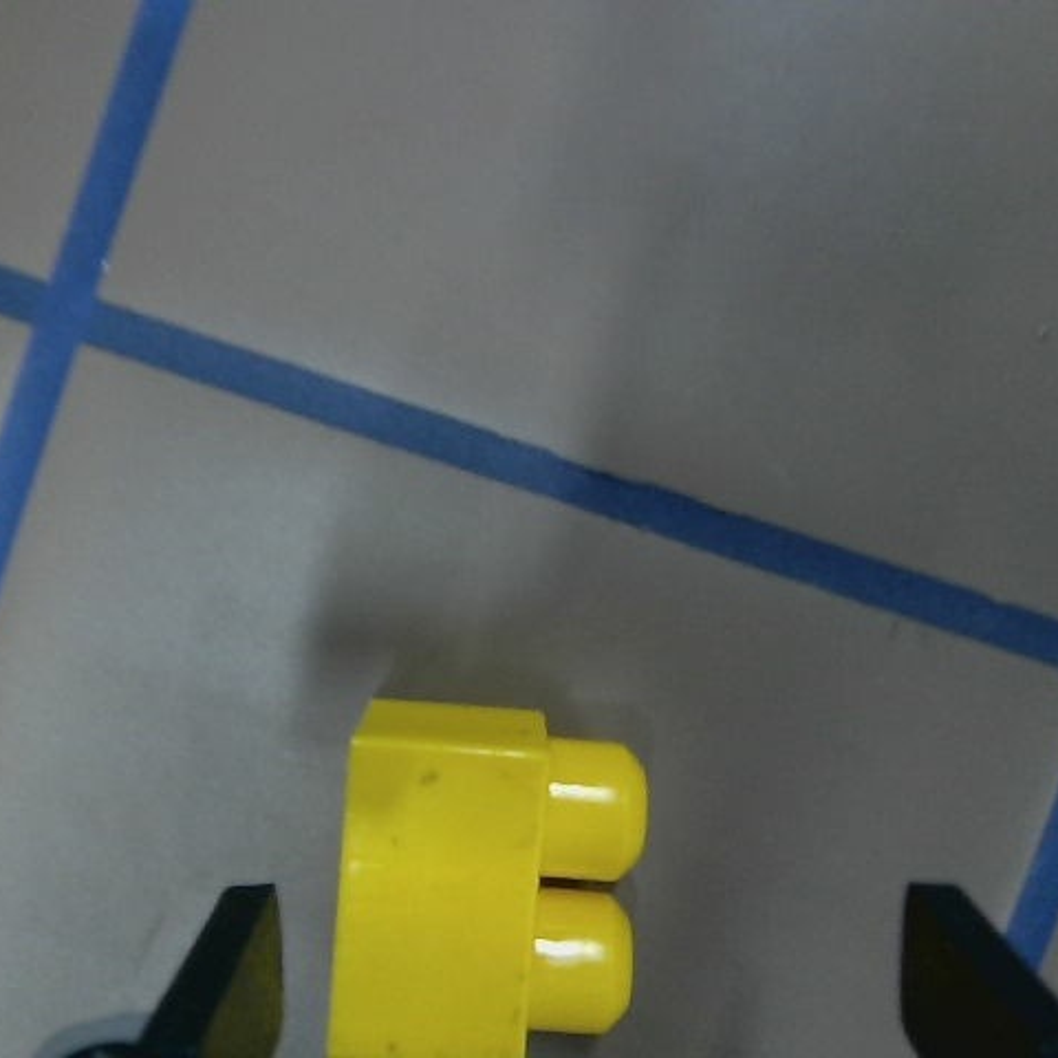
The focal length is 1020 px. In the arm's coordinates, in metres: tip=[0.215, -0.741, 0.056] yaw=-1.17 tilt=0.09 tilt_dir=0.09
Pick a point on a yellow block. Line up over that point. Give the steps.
Yellow block: pixel (472, 805)
Going straight down, the gripper lands at: (580, 827)
Offset right in the picture ≈ -0.020 m
Offset up in the picture ≈ 0.006 m
Picture right, in the arm's axes = (cos(yaw), sin(yaw)) = (cos(-1.17), sin(-1.17)) = (0.390, -0.921)
Picture up, in the arm's axes = (-sin(yaw), cos(yaw)) = (0.921, 0.390)
Move = offset right * picture right + offset up * picture up = -0.020 * (0.390, -0.921) + 0.006 * (0.921, 0.390) = (-0.002, 0.021) m
New position = tip + move = (0.215, -0.741) + (-0.002, 0.021) = (0.213, -0.720) m
Length of the move = sqrt((-0.002)^2 + 0.021^2) = 0.021 m
Lined up already (within 0.02 m)? 0.021 >= 0.02, so no
